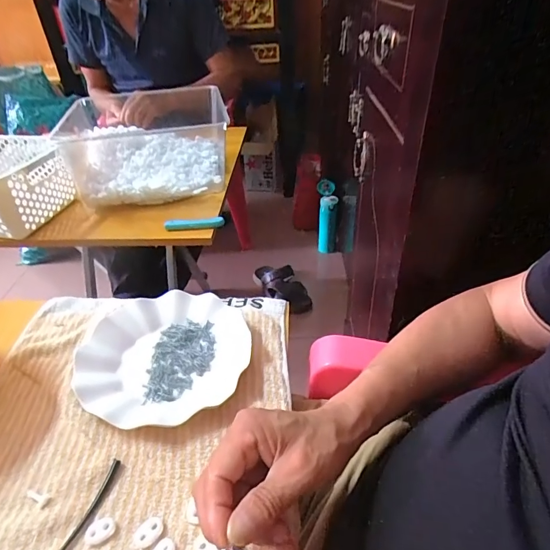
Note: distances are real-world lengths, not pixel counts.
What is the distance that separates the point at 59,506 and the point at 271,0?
160.4 centimetres

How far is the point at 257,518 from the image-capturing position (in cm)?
24.2

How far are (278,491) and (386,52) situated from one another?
0.528 metres

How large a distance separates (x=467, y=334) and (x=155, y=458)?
0.312 metres

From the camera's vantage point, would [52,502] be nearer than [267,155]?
Yes

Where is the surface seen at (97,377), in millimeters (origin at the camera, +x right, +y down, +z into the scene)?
(-184, 107, 404)

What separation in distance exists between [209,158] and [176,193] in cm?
15.7

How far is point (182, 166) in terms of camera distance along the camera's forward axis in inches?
32.41

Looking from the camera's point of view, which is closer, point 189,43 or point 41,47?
point 189,43

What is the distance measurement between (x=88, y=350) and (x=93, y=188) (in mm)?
406

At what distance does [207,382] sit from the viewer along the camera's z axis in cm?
40.6

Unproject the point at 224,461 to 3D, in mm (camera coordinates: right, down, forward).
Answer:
(-34, 124, 258)

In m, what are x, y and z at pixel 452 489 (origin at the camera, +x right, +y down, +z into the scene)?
(0.113, 0.136, 0.248)

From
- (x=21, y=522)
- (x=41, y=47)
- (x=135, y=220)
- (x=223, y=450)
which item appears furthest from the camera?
(x=41, y=47)

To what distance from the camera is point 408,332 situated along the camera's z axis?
389mm

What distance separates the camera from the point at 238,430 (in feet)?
0.891

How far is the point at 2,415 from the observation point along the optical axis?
38.8 cm

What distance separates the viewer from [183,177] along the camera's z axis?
2.571 ft

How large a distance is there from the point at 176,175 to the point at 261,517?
66.9 cm

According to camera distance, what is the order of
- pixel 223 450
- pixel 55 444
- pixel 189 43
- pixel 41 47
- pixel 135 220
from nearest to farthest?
1. pixel 223 450
2. pixel 55 444
3. pixel 135 220
4. pixel 189 43
5. pixel 41 47

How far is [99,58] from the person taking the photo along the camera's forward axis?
1221mm

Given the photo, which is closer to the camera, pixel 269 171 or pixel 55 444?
pixel 55 444

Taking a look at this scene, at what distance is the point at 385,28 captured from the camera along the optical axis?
550mm
